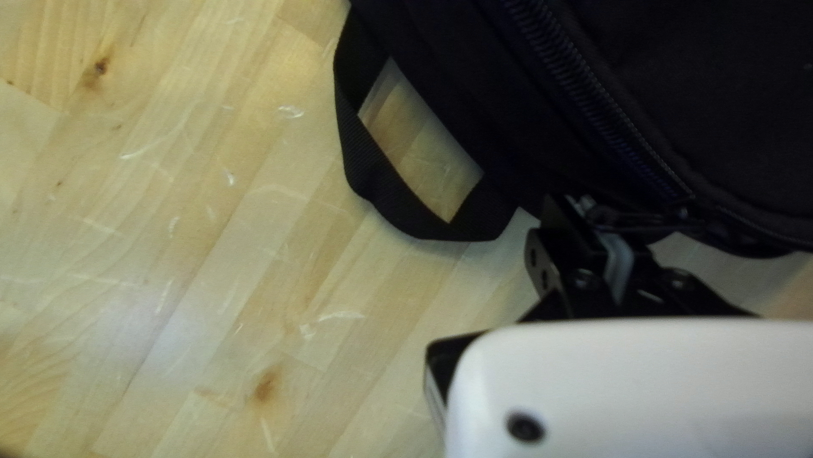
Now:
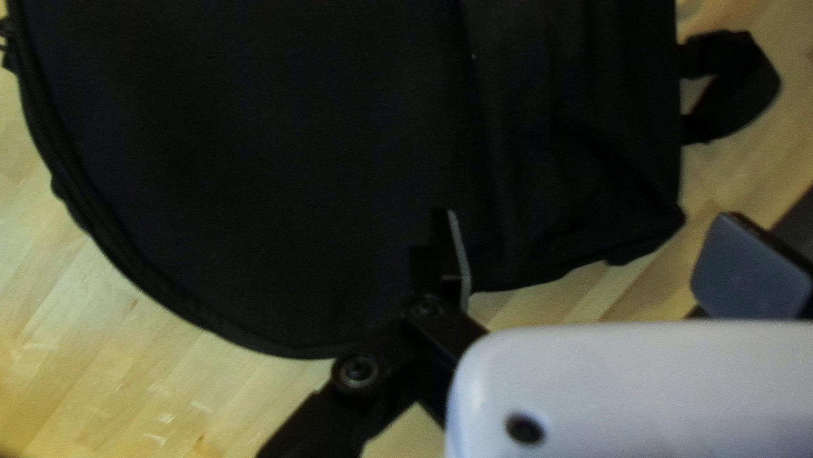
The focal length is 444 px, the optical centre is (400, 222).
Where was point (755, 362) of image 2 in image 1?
on the gripper
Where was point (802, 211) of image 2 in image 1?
out of view
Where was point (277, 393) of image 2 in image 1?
hidden
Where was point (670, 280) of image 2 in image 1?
out of view
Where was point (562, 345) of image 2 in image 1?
on the gripper
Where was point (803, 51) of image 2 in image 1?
out of view
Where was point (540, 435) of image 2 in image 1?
on the gripper
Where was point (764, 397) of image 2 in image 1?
on the gripper
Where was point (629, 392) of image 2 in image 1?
on the gripper
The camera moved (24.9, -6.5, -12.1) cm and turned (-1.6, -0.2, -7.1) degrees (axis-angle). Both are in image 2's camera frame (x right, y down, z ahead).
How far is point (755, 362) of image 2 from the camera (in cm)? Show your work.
Match in image 1: it moves with the camera, so can't triangulate
Depth ≈ 7.2 cm
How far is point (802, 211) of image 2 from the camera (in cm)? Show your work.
Match in image 1: out of view, so can't triangulate
Depth ≈ 39.2 cm
